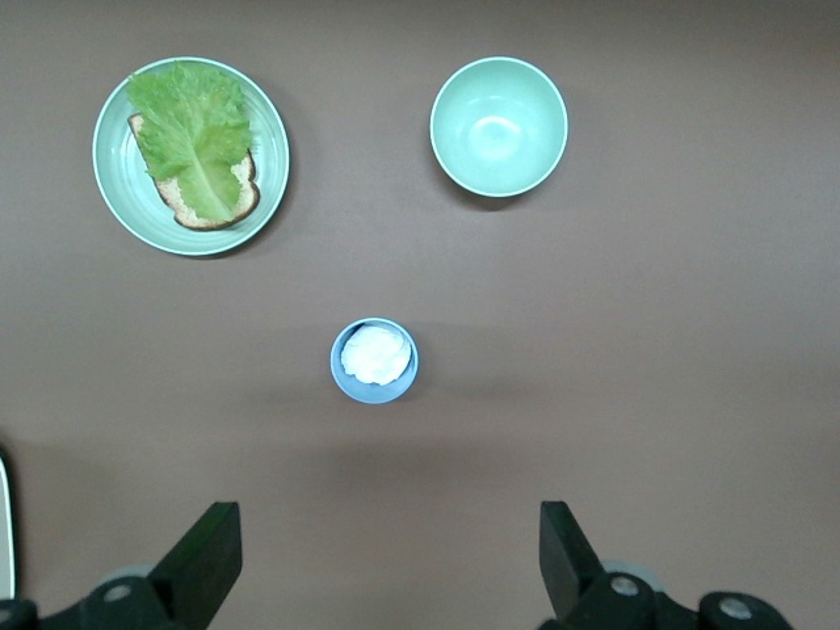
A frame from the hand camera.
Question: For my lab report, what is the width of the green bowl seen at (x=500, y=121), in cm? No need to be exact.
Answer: 13

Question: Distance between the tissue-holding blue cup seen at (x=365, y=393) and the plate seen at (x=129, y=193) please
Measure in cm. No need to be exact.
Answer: 32

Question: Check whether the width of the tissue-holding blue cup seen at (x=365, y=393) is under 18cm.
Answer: yes

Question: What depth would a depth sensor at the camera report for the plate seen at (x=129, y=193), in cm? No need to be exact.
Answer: 53

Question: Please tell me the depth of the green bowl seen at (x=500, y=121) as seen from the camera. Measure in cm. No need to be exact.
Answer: 53

